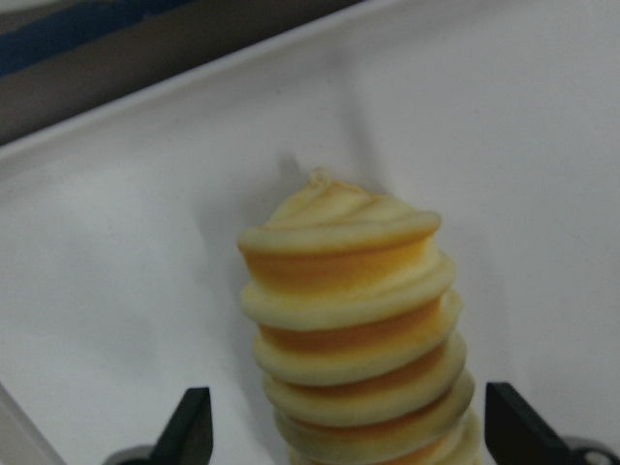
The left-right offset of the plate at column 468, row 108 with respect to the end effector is 36 mm to the right.
